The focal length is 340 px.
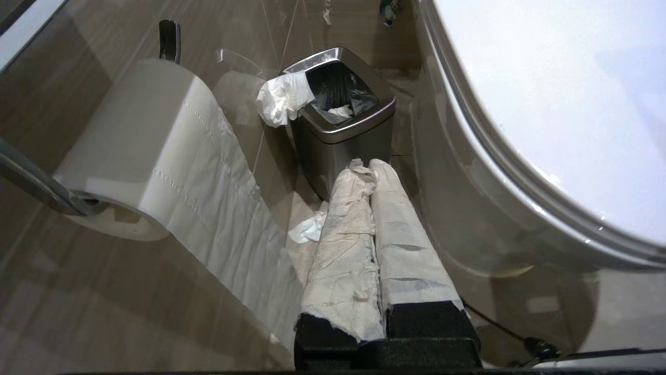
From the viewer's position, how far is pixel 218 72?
43.9 cm

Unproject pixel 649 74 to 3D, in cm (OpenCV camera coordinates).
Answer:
(37.7, -14.3, 40.3)

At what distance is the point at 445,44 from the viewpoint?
47.8cm

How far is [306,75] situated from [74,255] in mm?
553

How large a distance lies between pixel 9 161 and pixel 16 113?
96mm

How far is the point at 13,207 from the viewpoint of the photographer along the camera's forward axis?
0.641ft

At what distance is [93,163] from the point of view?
0.564 feet

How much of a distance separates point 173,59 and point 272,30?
1.700 feet

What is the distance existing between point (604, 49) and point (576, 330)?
1.750 ft

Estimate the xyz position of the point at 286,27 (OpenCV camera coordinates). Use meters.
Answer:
(-0.115, -0.392, 0.794)

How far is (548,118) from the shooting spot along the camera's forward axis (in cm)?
38.3

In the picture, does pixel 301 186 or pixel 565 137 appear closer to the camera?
pixel 565 137

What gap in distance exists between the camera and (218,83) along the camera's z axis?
44.3 centimetres

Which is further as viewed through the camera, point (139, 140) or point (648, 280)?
point (648, 280)

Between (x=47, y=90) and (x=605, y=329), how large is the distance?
0.913 metres

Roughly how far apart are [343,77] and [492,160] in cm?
44.0

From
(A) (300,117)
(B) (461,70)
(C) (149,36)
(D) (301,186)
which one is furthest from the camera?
(D) (301,186)

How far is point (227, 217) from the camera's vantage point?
0.269 meters

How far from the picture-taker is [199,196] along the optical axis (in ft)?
0.733

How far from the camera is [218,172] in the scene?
0.249 m

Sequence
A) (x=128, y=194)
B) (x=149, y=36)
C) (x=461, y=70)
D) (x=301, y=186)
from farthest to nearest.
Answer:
(x=301, y=186) > (x=461, y=70) > (x=149, y=36) > (x=128, y=194)

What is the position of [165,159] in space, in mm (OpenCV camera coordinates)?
(-98, -20, 194)

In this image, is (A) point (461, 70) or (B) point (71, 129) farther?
(A) point (461, 70)
